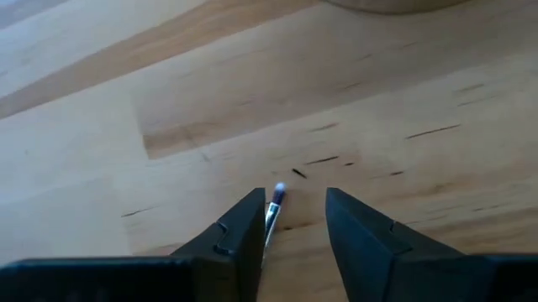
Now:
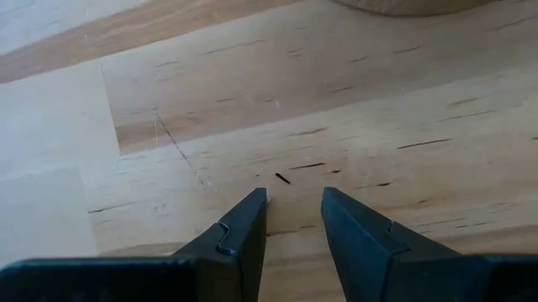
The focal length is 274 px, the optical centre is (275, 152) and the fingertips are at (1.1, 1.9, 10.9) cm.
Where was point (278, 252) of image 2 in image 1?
[298, 244]
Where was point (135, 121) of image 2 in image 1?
[160, 129]
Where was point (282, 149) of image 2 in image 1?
[296, 146]
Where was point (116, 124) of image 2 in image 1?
[143, 132]
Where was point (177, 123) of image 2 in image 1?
[198, 129]
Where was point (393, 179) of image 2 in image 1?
[406, 167]
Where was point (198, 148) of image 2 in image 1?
[219, 150]
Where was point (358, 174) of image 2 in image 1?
[371, 165]
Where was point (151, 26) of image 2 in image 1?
[170, 43]
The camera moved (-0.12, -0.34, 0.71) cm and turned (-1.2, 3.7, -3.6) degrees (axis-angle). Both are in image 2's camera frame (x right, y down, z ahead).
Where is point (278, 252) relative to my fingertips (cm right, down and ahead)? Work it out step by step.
Same point in image 1: (298, 244)
Lens distortion: small
Without the rotation = (298, 244) rotated by (1.2, -3.7, 3.6) degrees = (275, 238)
Disparity in y = 238 - 252 = -14 px
Pixels from centre = 238 - 152 = 86 px
Depth = (focal length × move down - pixels from centre × move ahead) / disparity = (274 × (-0.34) - 86 × 0.71) / (-14) = (-93.16 - 61.06) / (-14) = -154.22 / (-14) = 11.0 cm
Right of the camera = (x - centre x) × depth / focal length = (278 - 275) × 11.0 / 274 = 0.1 cm
Down from the camera = (y - centre y) × depth / focal length = (252 - 152) × 11.0 / 274 = 4.0 cm
Offset = (right, down, depth) - fingertips = (0.1, 4.0, 11.0) - (1.1, 1.9, 10.9) = (-1.0, 2.1, 0.1) cm
If I closed now, would that point be between the fingertips? no
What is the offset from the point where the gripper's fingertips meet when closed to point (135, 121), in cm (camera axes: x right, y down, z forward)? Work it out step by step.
Same point in image 1: (160, 129)
Lens distortion: small
Without the rotation = (160, 129) rotated by (1.2, -3.7, 3.6) degrees = (140, 114)
Disparity in y = 114 - 121 = -7 px, too small to triangulate
Depth by eye ≈ 11.6 cm
Right of the camera = (x - centre x) × depth / focal length = (135 - 275) × 11.6 / 274 = -5.9 cm
Down from the camera = (y - centre y) × depth / focal length = (121 - 152) × 11.6 / 274 = -1.3 cm
Offset = (right, down, depth) - fingertips = (-5.9, -1.3, 11.6) - (1.1, 1.9, 10.9) = (-7.0, -3.2, 0.7) cm
If I closed now, would that point be between the fingertips? no
